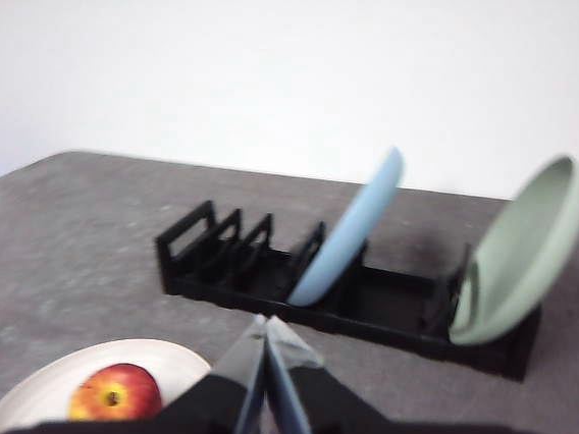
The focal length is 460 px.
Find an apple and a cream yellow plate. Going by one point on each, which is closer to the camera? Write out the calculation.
Apple: at (121, 391), depth ≈ 35.4 cm
Cream yellow plate: at (38, 401), depth ≈ 41.7 cm
Depths: 35.4 < 41.7
Closer to the camera: apple
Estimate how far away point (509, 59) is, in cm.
64.0
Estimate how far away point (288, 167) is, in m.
0.868
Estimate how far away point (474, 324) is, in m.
0.408
